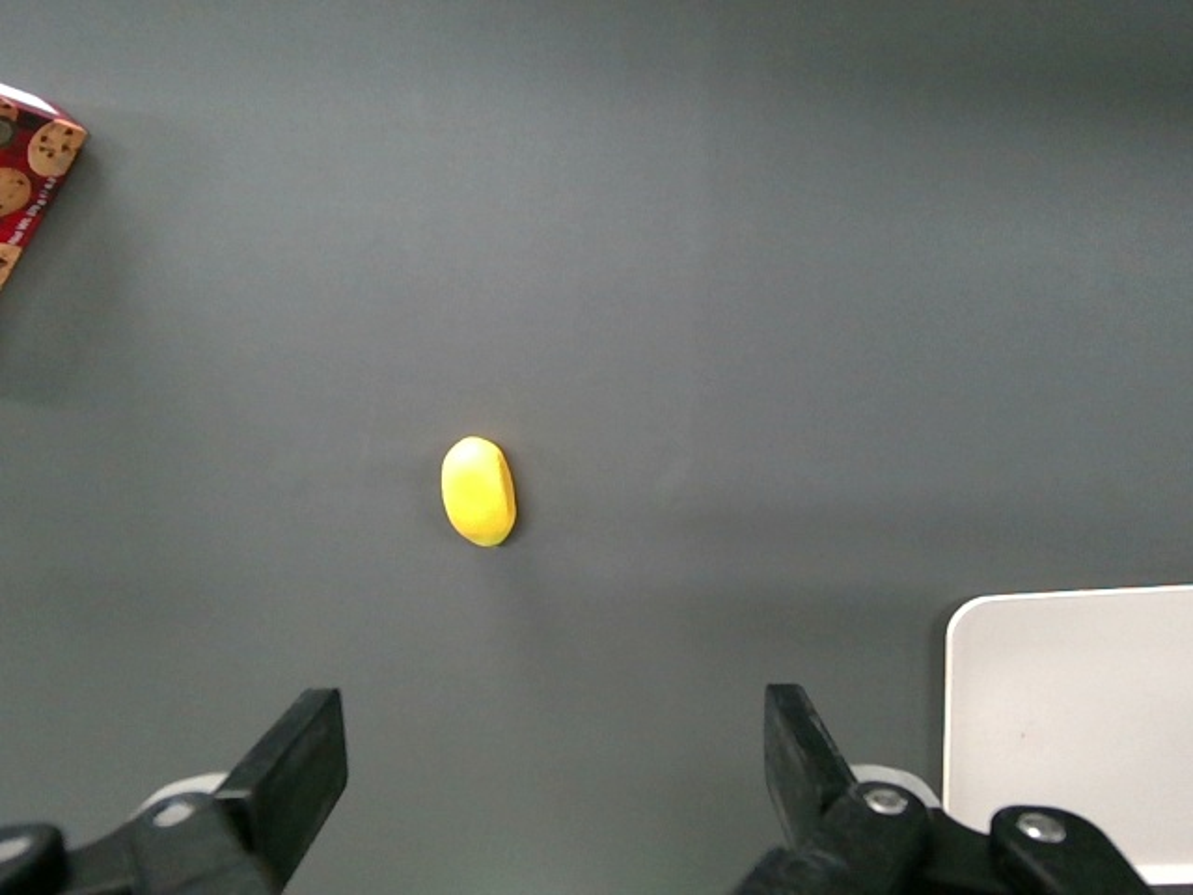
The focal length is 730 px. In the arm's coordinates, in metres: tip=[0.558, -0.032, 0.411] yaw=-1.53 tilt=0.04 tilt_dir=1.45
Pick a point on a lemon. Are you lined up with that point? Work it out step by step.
Lemon: pixel (479, 491)
Where the gripper would land: (601, 441)
Gap right in the image ≈ -0.088 m
Gap up in the image ≈ -0.030 m
Image right, in the arm's axes = (cos(yaw), sin(yaw)) = (cos(-1.53), sin(-1.53)) = (0.041, -0.999)
Image up, in the arm's axes = (-sin(yaw), cos(yaw)) = (0.999, 0.041)
Move = gap right × image right + gap up × image up = -0.088 × (0.041, -0.999) + (-0.030) × (0.999, 0.041) = (-0.034, 0.087) m
Target = tip + move = (0.558, -0.032) + (-0.034, 0.087) = (0.524, 0.055) m
Distance to move = √((-0.034)² + 0.087²) = 0.093 m
Lined up (within 0.02 m)? 0.093 ≥ 0.02, so no
